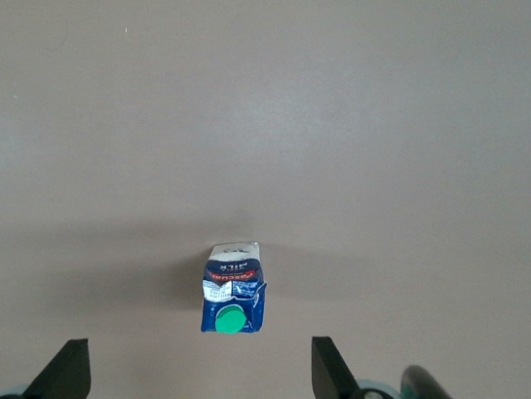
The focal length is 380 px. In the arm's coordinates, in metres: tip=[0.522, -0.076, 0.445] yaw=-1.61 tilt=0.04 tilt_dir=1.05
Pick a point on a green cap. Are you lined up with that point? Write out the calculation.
Green cap: at (230, 321)
Going straight down, the gripper lands at: (225, 216)
Offset right in the image: about 0.010 m
Offset up in the image: about -0.092 m
Image right, in the arm's axes = (cos(yaw), sin(yaw)) = (cos(-1.61), sin(-1.61)) = (-0.039, -0.999)
Image up, in the arm's axes = (-sin(yaw), cos(yaw)) = (0.999, -0.039)
Move = offset right * image right + offset up * image up = 0.010 * (-0.039, -0.999) + (-0.092) * (0.999, -0.039) = (-0.092, -0.006) m
Target = tip + move = (0.522, -0.076) + (-0.092, -0.006) = (0.430, -0.082) m
Length of the move = sqrt((-0.092)^2 + (-0.006)^2) = 0.092 m
Lined up (within 0.02 m)? 0.092 >= 0.02, so no
